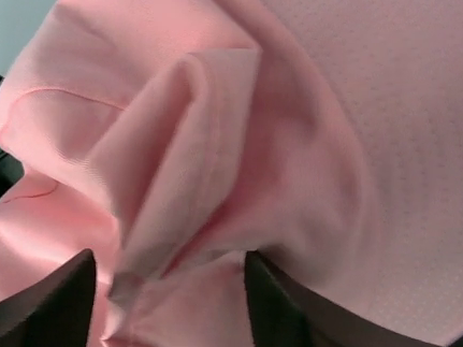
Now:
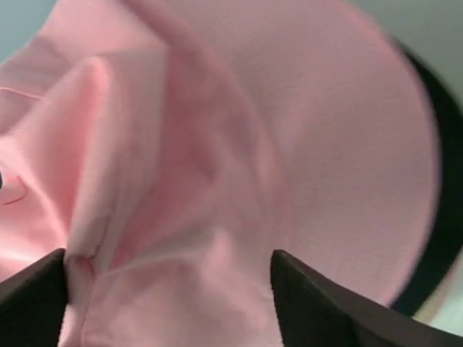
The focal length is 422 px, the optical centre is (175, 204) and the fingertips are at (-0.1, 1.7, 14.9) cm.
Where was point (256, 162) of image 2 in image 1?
[341, 161]
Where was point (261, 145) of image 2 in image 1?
[349, 144]
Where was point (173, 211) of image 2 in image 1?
[240, 219]
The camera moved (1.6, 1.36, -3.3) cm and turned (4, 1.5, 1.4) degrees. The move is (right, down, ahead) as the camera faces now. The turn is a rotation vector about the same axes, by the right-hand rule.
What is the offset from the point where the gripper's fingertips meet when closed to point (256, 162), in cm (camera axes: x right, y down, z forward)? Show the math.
Same point in image 1: (341, 161)
Lens distortion: small
Without the rotation = (341, 161) rotated by (-4, -1.5, -1.4) degrees = (327, 187)
Parallax in x = 327 − 256 = 71 px
Pixels from centre = 327 − 175 = 152 px
Depth = (focal length × move right − pixels from centre × move ahead) ÷ parallax = (422 × 1.6 − 152 × (-3.3)) ÷ 71 = (675.2 − (-501.6)) ÷ 71 = 1176.8 ÷ 71 = 16.6 cm
Right of the camera = (x − centre x) × depth ÷ focal length = (256 − 175) × 16.6 ÷ 422 = 3.2 cm
Down from the camera = (y − centre y) × depth ÷ focal length = (162 − 204) × 16.6 ÷ 422 = -1.7 cm
From the fingertips = (right, down, depth) − fingertips = (3.2, -1.7, 16.6) − (-0.1, 1.7, 14.9) = (3.3, -3.4, 1.7) cm
Is that point where the fingertips would close? no
